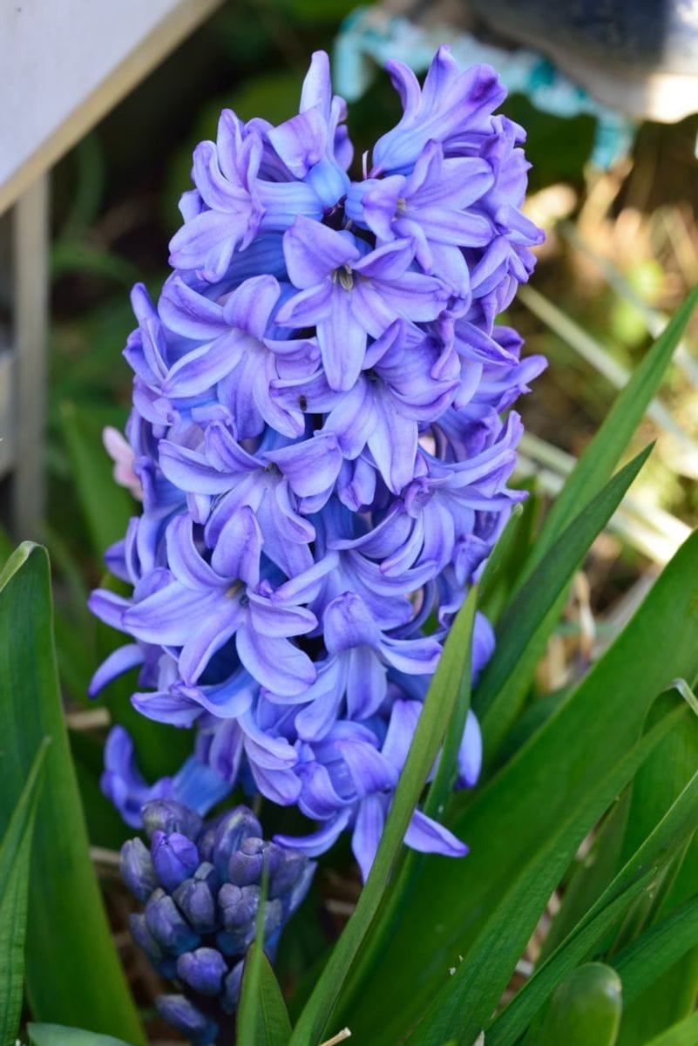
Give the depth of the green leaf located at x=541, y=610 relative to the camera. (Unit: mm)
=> 352
